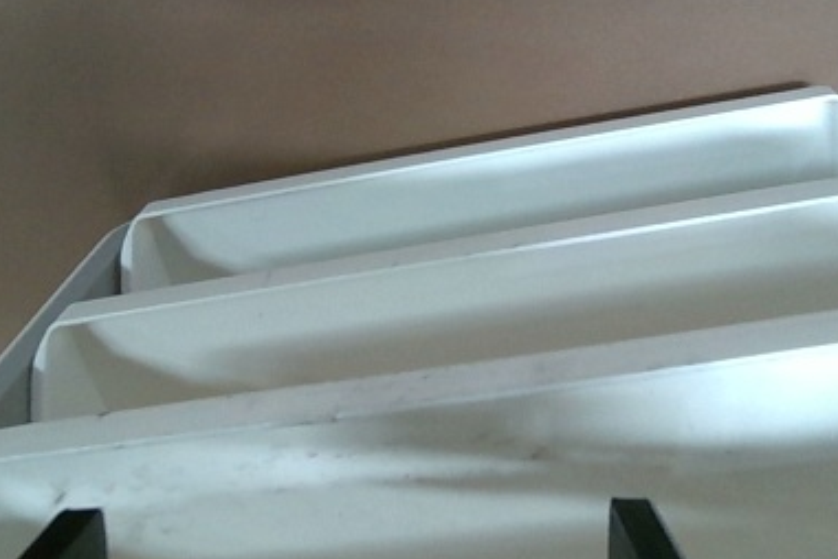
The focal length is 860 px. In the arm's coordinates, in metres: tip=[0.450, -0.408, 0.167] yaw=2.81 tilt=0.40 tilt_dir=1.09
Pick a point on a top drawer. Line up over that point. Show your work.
Top drawer: at (542, 430)
Spot straight below the gripper: (370, 460)
Offset right in the picture ≈ 0.035 m
Offset up in the picture ≈ 0.010 m
Picture right, in the arm's axes = (cos(yaw), sin(yaw)) = (cos(2.81), sin(2.81)) = (-0.946, 0.326)
Picture up, in the arm's axes = (-sin(yaw), cos(yaw)) = (-0.326, -0.946)
Move = offset right × picture right + offset up × picture up = 0.035 × (-0.946, 0.326) + 0.010 × (-0.326, -0.946) = (-0.036, 0.002) m
Goal = tip + move = (0.450, -0.408) + (-0.036, 0.002) = (0.414, -0.406) m
Distance to move = √((-0.036)² + 0.002²) = 0.036 m
Already lined up (within 0.02 m)? 0.036 ≥ 0.02, so no
